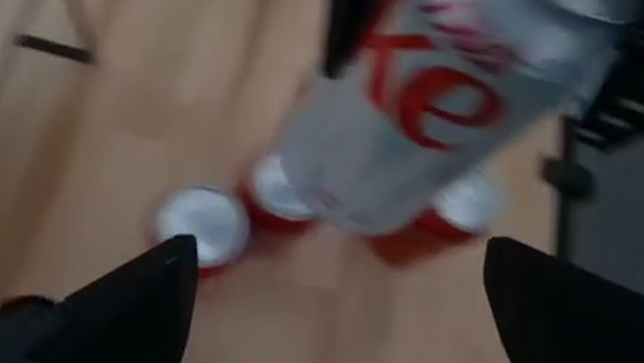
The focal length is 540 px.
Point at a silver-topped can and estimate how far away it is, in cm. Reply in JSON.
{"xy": [199, 212], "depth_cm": 33.1}
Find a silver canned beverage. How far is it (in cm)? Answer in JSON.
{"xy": [509, 7], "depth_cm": 13.4}
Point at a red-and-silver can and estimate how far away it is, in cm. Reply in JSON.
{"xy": [456, 221], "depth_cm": 36.4}
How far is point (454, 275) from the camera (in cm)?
48.3
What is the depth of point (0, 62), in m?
0.314
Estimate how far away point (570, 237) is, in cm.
52.6
